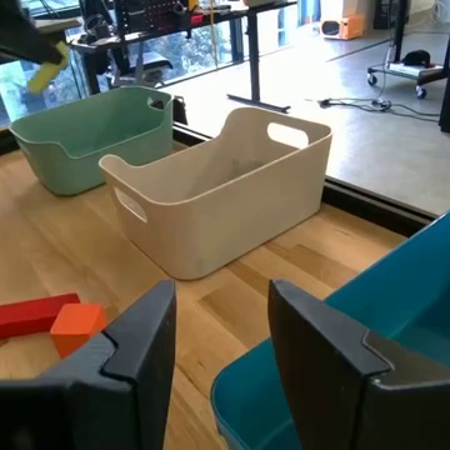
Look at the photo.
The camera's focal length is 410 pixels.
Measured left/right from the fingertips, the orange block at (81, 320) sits 3.3 inches to the left.
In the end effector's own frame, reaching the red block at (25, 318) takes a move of 5.5 inches to the left, 4.8 inches down and 6.9 inches forward.
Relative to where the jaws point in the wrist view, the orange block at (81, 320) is 4.1 inches down.
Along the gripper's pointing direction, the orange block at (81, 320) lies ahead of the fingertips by 5.7 inches.
